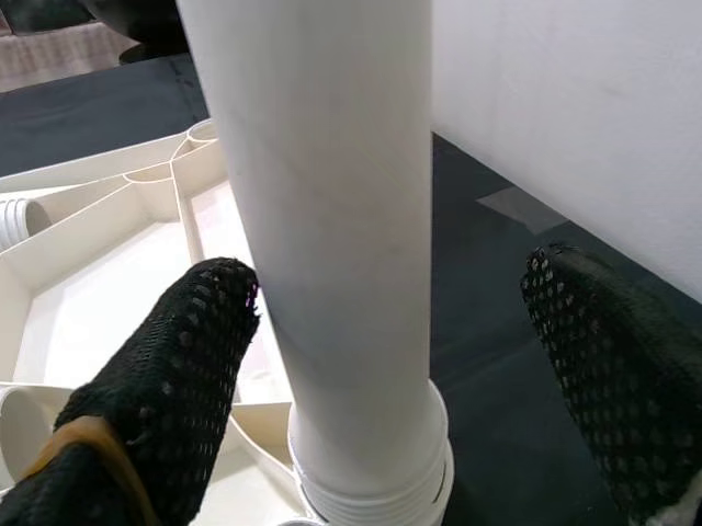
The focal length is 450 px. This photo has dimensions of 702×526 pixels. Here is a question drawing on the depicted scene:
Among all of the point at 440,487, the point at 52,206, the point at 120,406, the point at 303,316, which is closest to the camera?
the point at 120,406

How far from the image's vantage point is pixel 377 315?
8.4 cm

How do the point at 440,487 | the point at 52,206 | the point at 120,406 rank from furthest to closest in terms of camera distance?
the point at 52,206
the point at 440,487
the point at 120,406

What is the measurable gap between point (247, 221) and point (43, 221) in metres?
0.28

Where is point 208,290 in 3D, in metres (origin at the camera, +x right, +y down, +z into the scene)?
(-0.025, 0.006, 0.078)

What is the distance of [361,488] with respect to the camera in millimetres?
109

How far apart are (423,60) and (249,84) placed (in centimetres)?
2.8

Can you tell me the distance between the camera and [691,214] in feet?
0.79

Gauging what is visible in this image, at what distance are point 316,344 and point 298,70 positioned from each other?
0.05 m

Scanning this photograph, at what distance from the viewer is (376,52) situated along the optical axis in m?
0.06

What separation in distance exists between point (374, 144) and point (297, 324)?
0.130 ft

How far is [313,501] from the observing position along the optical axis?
0.11 metres

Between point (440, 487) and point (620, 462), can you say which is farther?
point (440, 487)

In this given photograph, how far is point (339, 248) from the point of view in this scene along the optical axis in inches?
2.99

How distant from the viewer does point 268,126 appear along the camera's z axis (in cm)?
6.6

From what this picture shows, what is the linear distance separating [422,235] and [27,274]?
0.28 metres

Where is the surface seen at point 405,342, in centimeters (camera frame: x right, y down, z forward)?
(1.1, 1.7, 9.2)

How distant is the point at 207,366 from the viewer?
0.226ft

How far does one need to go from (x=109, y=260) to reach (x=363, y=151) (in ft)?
0.93

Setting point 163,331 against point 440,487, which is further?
point 440,487

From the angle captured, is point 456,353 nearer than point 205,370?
No

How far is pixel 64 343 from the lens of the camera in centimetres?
23.9

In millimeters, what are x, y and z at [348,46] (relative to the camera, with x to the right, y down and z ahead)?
(-1, -30, 61)
